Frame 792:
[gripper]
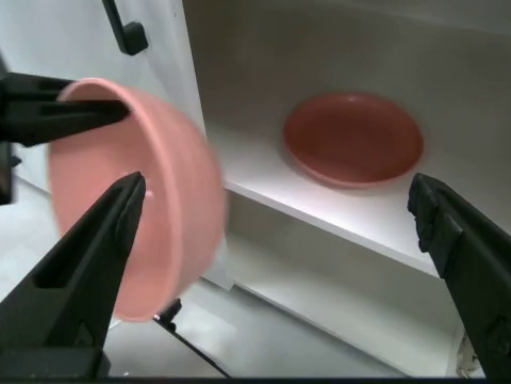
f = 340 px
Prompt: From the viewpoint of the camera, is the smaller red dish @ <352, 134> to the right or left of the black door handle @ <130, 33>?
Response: Right.

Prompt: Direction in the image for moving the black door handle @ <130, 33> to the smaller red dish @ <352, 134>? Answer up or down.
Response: Down.

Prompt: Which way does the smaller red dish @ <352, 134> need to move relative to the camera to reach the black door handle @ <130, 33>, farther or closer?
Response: Closer.

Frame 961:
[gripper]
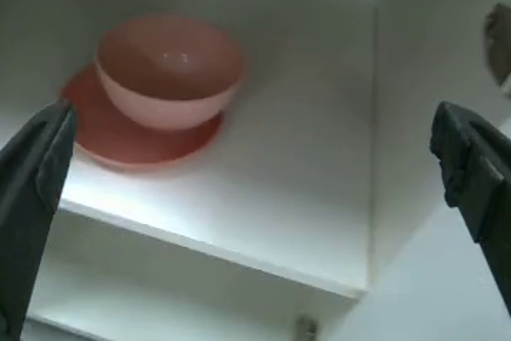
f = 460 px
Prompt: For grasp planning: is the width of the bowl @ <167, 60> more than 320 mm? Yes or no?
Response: No.

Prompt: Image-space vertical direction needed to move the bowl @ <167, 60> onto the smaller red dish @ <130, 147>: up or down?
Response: Down.

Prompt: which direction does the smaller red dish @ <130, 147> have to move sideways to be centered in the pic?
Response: Right.

